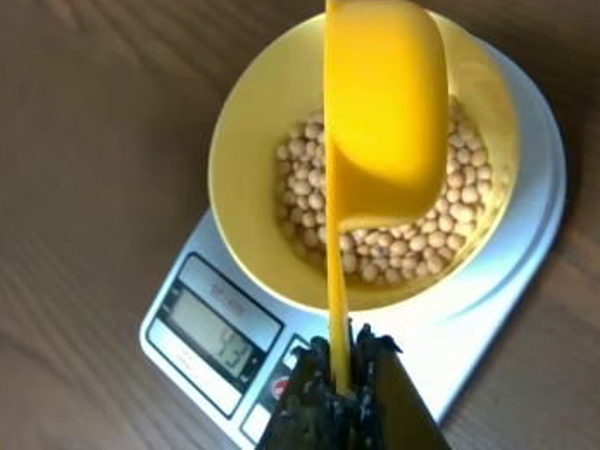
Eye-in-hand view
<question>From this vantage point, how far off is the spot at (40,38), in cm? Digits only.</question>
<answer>41.6</answer>
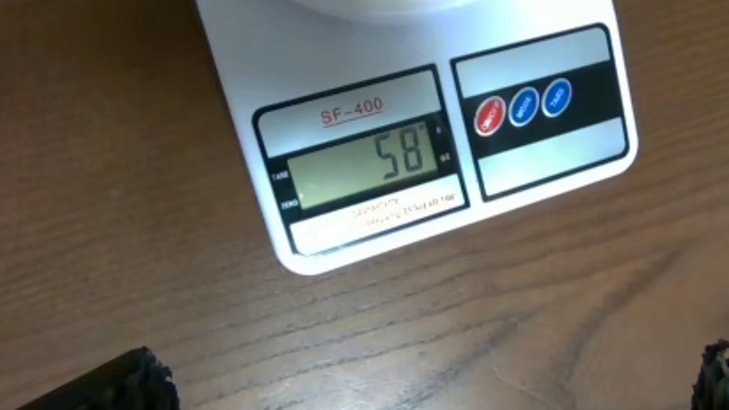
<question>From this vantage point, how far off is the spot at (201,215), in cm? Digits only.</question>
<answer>22.1</answer>
